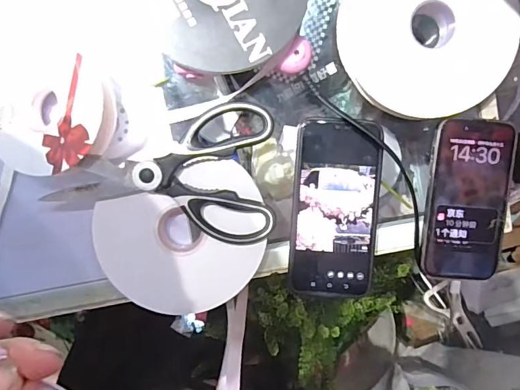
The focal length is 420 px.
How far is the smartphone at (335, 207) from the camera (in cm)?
37.6
